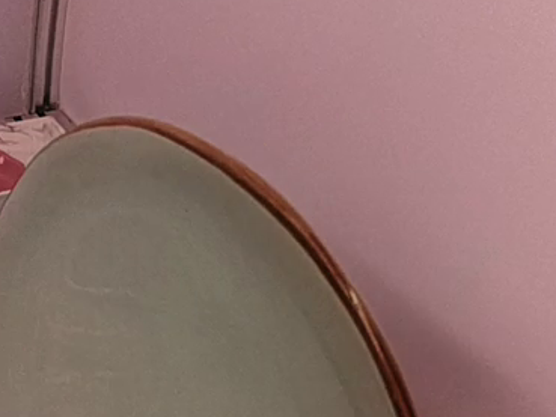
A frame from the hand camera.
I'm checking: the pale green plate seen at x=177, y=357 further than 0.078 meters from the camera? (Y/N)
Y
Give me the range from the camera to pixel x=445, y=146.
approximately 0.245 meters
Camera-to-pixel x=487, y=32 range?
approximately 0.217 meters
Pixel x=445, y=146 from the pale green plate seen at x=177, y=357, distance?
approximately 0.178 meters
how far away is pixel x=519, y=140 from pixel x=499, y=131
approximately 0.010 meters
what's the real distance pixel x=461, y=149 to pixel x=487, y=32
approximately 0.058 meters
